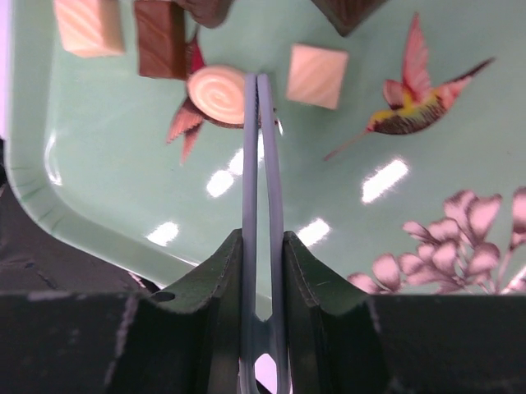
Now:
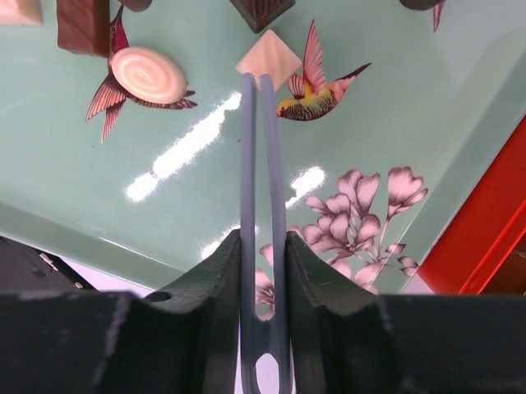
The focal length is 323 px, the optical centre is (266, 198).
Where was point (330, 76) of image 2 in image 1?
[438, 80]
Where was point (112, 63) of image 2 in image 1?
[189, 86]
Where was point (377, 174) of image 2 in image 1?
[498, 195]
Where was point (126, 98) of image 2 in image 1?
[205, 120]
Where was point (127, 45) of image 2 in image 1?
[204, 65]
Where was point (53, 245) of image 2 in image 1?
[138, 265]
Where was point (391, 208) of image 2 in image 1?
[516, 237]
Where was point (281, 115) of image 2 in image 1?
[375, 129]
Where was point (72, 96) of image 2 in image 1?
[153, 121]
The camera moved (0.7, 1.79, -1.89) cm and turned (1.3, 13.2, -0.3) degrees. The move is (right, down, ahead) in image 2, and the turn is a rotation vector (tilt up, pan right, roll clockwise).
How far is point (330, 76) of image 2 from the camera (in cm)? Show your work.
In image 1: (438, 80)
Lens distortion: small
With the camera's turn undone = (438, 80) rotated by (-1.3, -13.2, 0.3) degrees = (351, 99)
Shift in y = 99 - 76 = 23 px
Pixels from centre = 99 - 198 = -99 px
Depth = (focal length × move down - pixels from centre × move ahead) / shift = (323 × 1.79 - (-99) × (-1.89)) / 23 = (578.17 - 187.11) / 23 = 391.06 / 23 = 17.0 cm
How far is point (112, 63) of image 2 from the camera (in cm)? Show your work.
In image 1: (189, 86)
Lens distortion: small
With the camera's turn undone = (189, 86) rotated by (-1.3, -13.2, 0.3) degrees = (106, 84)
Shift in y = 84 - 63 = 21 px
Pixels from centre = 84 - 198 = -114 px
Depth = (focal length × move down - pixels from centre × move ahead) / shift = (323 × 1.79 - (-114) × (-1.89)) / 21 = (578.17 - 215.46) / 21 = 362.71 / 21 = 17.3 cm
